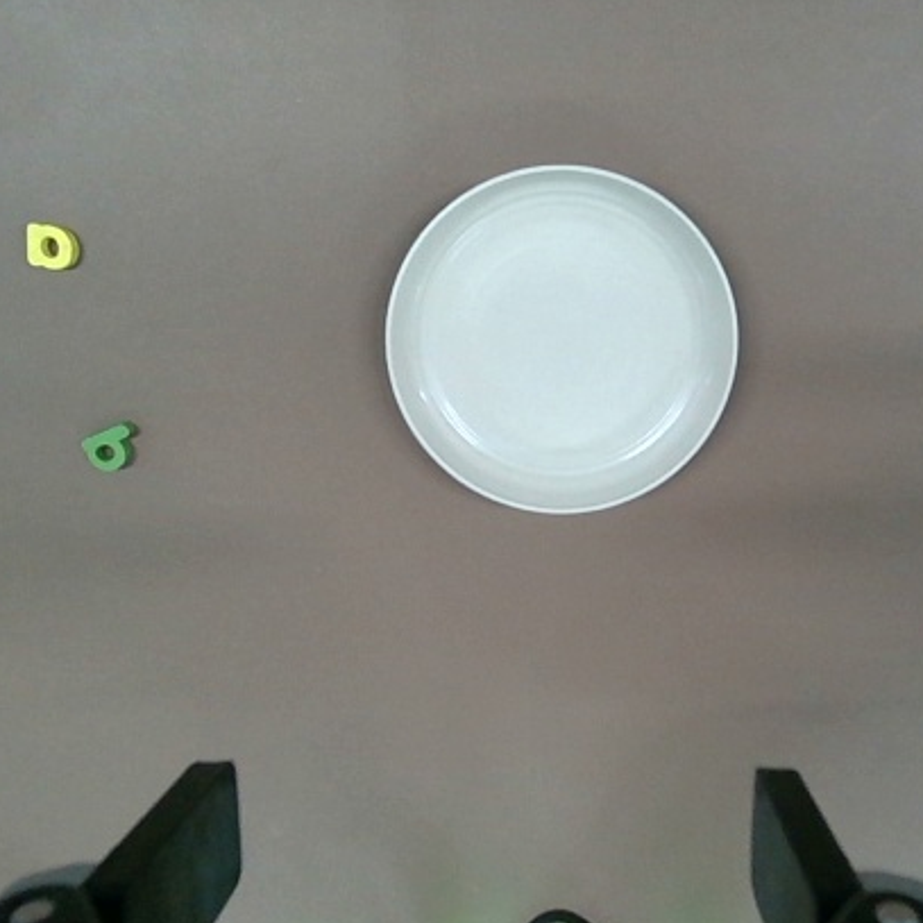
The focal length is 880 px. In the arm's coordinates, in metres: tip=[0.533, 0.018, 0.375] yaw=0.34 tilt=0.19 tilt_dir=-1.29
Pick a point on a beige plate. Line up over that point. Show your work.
Beige plate: at (561, 339)
Going straight down, the gripper lands at: (544, 380)
Gap right in the image ≈ 0.011 m
Gap up in the image ≈ 0.024 m
Image right, in the arm's axes = (cos(yaw), sin(yaw)) = (cos(0.34), sin(0.34)) = (0.943, 0.333)
Image up, in the arm's axes = (-sin(yaw), cos(yaw)) = (-0.333, 0.943)
Move = gap right * image right + gap up * image up = 0.011 * (0.943, 0.333) + 0.024 * (-0.333, 0.943) = (0.002, 0.026) m
Goal = tip + move = (0.533, 0.018) + (0.002, 0.026) = (0.535, 0.044) m
Length of the move = sqrt(0.002^2 + 0.026^2) = 0.026 m
Lined up before the move (within 0.02 m)? 0.026 >= 0.02, so no
